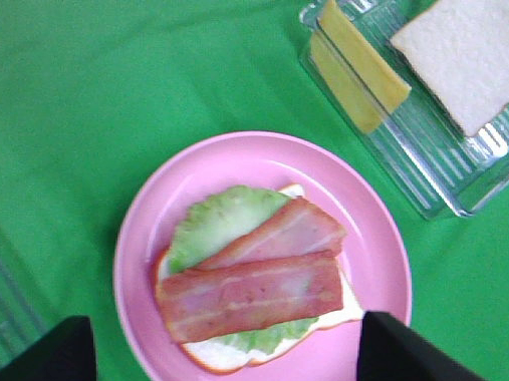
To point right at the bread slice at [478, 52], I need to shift 20.7 centimetres right and 5.5 centimetres up.
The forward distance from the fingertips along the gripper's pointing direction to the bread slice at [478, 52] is 31.7 centimetres.
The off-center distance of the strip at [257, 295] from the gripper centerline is 2.4 centimetres right.
